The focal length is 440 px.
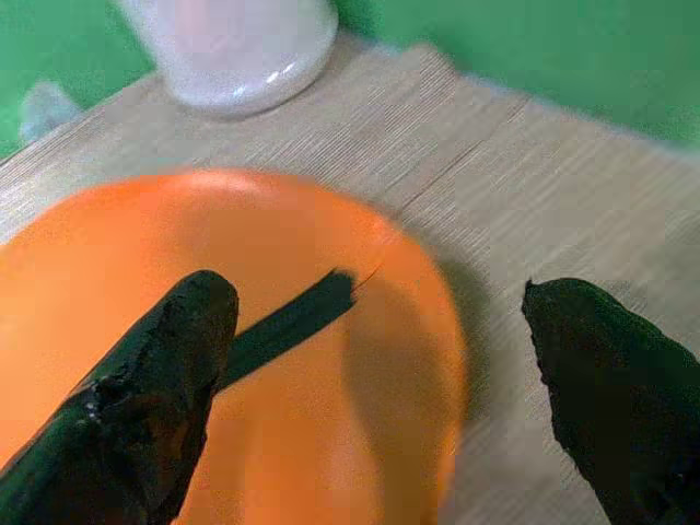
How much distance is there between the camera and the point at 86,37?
270mm

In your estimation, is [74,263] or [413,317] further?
[74,263]

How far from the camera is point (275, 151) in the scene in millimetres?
226

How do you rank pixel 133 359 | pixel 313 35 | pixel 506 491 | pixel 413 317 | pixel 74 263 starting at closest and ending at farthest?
pixel 133 359
pixel 506 491
pixel 413 317
pixel 74 263
pixel 313 35

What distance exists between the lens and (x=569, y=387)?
0.082 meters

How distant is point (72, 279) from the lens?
204 millimetres

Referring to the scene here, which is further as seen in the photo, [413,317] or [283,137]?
[283,137]

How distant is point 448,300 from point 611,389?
77 millimetres

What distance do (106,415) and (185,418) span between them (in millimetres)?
15

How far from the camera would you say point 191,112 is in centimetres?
26.4

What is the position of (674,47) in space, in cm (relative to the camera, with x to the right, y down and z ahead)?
(10.4, -6.7, 14.2)

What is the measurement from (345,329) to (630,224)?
11.0 cm

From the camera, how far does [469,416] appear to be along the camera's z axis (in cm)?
13.5

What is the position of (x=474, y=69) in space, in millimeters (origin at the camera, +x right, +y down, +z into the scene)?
(59, -90, 212)

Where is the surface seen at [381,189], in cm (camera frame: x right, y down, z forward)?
(1.3, -3.0, 19.4)

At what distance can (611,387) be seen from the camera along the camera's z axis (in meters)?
0.070

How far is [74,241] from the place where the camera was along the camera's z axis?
0.213 m

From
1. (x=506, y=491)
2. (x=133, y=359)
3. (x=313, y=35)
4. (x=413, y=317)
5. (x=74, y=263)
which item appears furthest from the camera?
(x=313, y=35)

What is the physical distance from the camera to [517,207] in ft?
0.573

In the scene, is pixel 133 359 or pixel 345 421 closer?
pixel 133 359

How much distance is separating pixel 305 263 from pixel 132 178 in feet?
0.428

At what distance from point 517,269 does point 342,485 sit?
0.307 feet

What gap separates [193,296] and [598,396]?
0.075 metres
